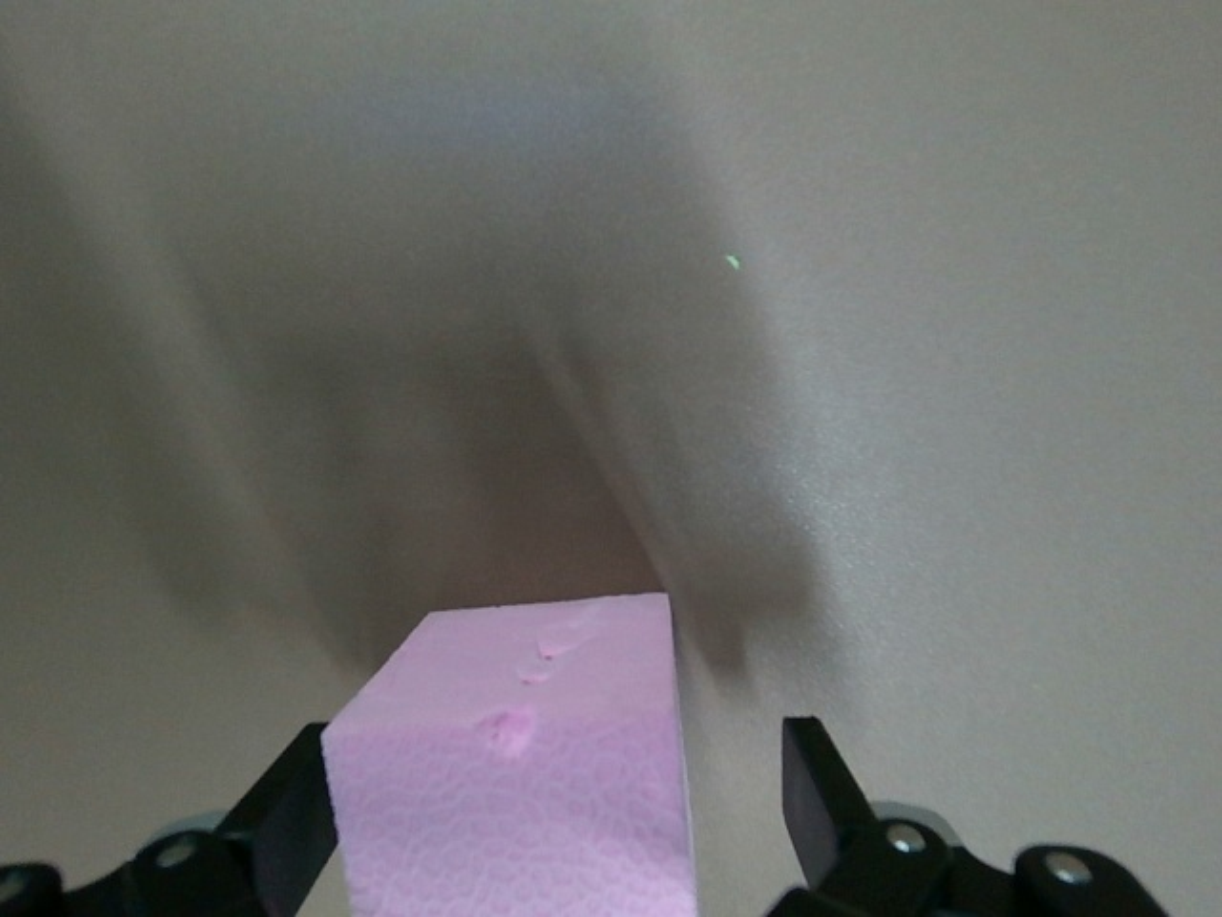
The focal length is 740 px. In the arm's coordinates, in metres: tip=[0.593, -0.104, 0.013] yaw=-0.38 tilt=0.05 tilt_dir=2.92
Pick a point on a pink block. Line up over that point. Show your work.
Pink block: at (510, 763)
Going straight down, the gripper lands at: (567, 730)
Gap right in the image: about -0.004 m
Gap up in the image: about 0.017 m (measured in the arm's xy plane; from this camera angle, the point appears below the landing spot)
Image right, in the arm's axes = (cos(yaw), sin(yaw)) = (cos(-0.38), sin(-0.38)) = (0.929, -0.371)
Image up, in the arm's axes = (-sin(yaw), cos(yaw)) = (0.371, 0.929)
Move = gap right * image right + gap up * image up = -0.004 * (0.929, -0.371) + 0.017 * (0.371, 0.929) = (0.003, 0.017) m
Goal = tip + move = (0.593, -0.104) + (0.003, 0.017) = (0.596, -0.087) m
Length of the move = sqrt(0.003^2 + 0.017^2) = 0.017 m
Lined up before the move (within 0.02 m)? 0.017 < 0.02, so yes
